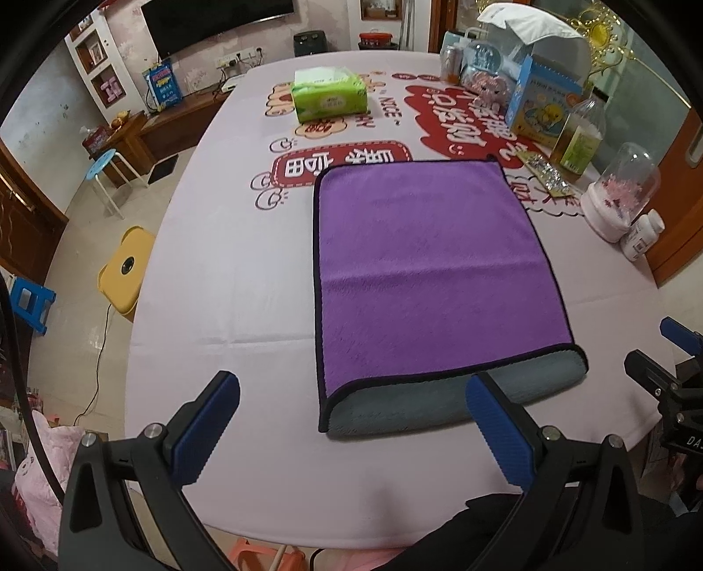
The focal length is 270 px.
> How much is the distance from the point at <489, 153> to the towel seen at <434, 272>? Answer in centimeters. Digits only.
27.4
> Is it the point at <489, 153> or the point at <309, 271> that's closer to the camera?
point at <309, 271>
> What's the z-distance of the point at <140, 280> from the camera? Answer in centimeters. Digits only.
67.3
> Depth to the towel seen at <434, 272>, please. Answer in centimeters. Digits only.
28.2
